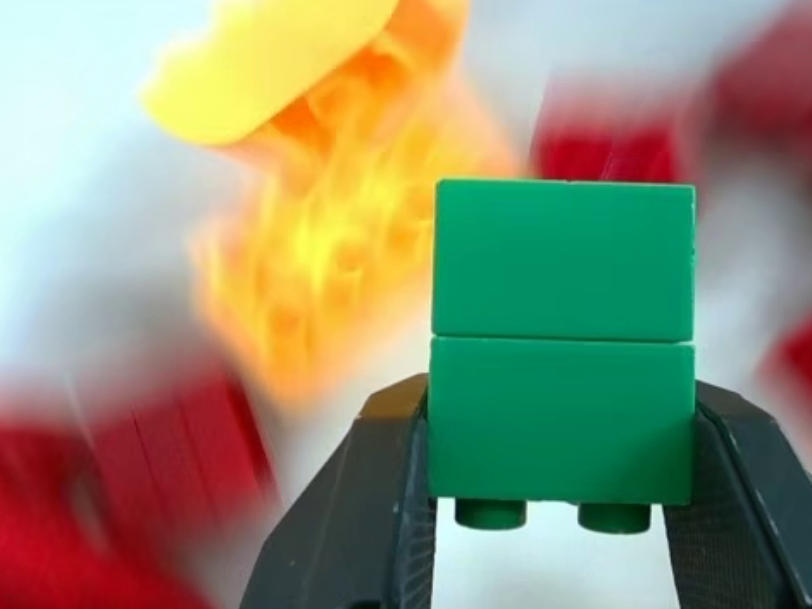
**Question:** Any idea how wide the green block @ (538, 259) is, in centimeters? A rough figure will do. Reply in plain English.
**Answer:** To grasp the green block @ (538, 259), the gripper must open about 2 centimeters.

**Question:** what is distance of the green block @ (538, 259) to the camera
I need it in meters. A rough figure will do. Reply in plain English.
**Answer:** In this image, the depth of the green block @ (538, 259) is roughly 0.09 meters.

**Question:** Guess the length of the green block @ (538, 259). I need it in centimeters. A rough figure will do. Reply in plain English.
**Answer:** Physically, the green block @ (538, 259) is about 3 centimeters in length.

